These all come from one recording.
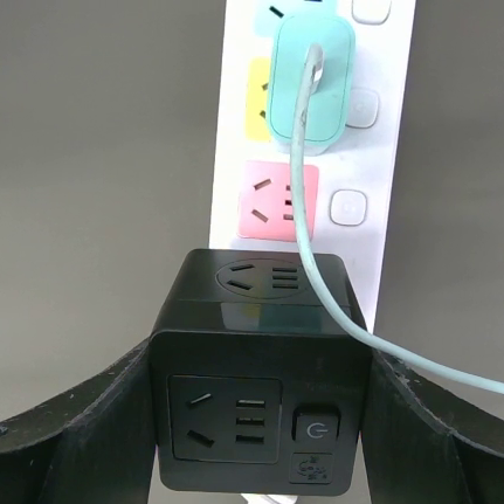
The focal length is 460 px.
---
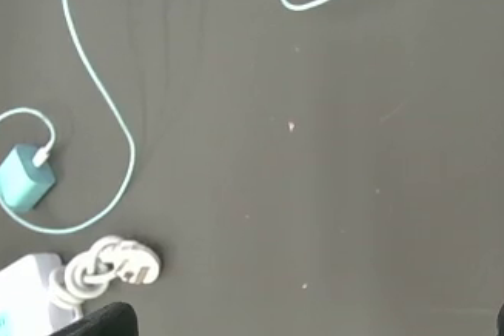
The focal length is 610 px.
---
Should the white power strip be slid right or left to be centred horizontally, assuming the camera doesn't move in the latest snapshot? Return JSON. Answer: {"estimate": "right"}
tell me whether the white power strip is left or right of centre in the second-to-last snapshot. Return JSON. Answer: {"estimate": "right"}
